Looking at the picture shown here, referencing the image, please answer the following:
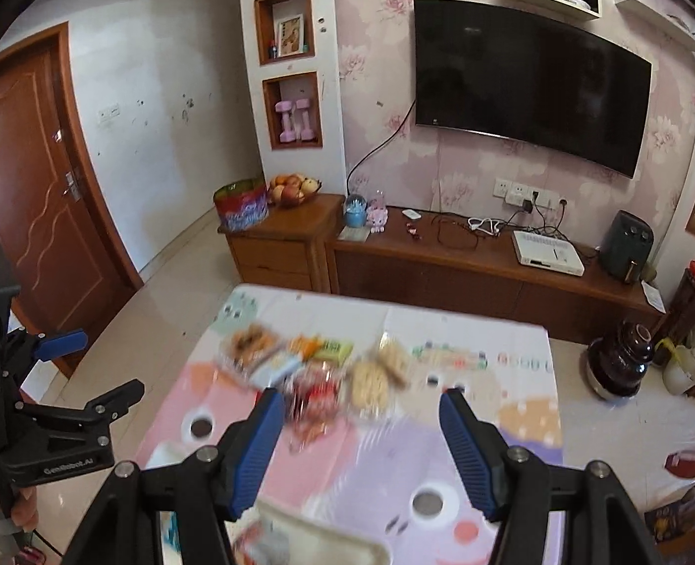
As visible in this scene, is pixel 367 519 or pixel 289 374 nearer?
pixel 367 519

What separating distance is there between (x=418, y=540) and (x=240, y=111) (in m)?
3.248

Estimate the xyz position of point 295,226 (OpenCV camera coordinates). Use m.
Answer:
(-0.217, -0.234, 1.242)

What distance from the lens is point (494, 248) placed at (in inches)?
48.45

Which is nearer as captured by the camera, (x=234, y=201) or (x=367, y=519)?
(x=367, y=519)

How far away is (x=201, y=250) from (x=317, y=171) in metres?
1.216

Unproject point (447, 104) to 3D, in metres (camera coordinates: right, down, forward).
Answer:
(0.412, -0.773, 1.089)

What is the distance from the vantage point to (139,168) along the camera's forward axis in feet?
5.600

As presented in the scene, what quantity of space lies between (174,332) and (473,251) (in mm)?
1593

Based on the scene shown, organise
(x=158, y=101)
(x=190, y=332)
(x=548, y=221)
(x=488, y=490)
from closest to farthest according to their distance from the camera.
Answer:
(x=488, y=490), (x=548, y=221), (x=190, y=332), (x=158, y=101)

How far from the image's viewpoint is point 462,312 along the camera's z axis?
133.1 centimetres

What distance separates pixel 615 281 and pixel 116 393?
1668 mm

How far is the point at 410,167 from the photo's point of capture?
139.8 cm

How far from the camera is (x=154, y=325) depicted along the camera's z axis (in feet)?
5.107

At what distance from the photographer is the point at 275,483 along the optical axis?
335mm

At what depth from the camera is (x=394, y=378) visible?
1.405ft

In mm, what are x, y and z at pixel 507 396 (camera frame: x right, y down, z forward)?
(251, 175, 403)

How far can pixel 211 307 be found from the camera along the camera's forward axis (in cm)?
163.0

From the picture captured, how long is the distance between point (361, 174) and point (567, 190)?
104.9 centimetres

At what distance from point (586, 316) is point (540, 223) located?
0.518 m

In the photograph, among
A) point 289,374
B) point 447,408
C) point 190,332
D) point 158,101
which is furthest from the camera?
point 158,101

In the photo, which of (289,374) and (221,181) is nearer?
(289,374)

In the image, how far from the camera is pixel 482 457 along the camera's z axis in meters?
0.069
